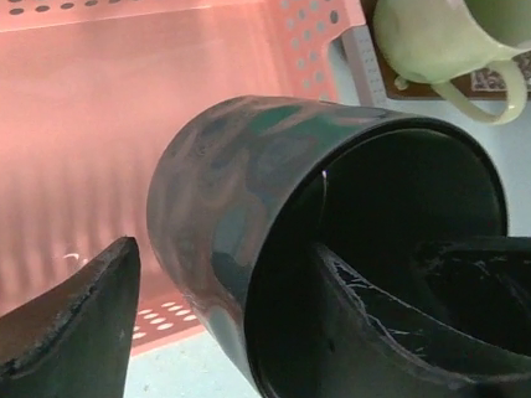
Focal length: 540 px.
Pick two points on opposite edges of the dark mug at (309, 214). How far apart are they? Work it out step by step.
Actual size ≈ 8.8 cm
Endpoints: (202, 112), (386, 286)
Size in pixels = √((386 - 202)² + (286 - 112)²) = 253 px
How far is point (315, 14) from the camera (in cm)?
35.1
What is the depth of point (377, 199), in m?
0.179
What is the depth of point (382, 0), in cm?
38.4
